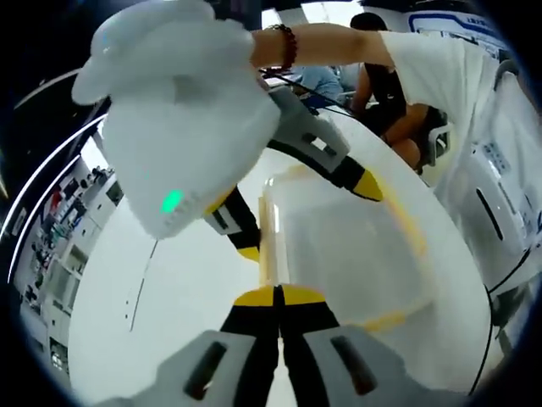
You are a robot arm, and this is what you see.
The point at (194, 323) sits 18.1 centimeters from the camera.
The estimated depth of the point at (374, 169) from the camera is 28.2 centimeters.
The point at (334, 243) and the point at (353, 149) sit about 23.0 centimeters from each other.
The point at (224, 288) has a depth from the camera of 21.2 centimeters.
The segment joining the point at (194, 323) and the point at (254, 257) has a length of 14.0 centimeters.
Along the camera's viewing axis, the point at (353, 149) is 34.4 centimeters out.
Along the camera's viewing axis, the point at (334, 243) is 21.2 centimeters out.
Of the pair the point at (254, 257) and the point at (309, 253), the one farther out is the point at (309, 253).
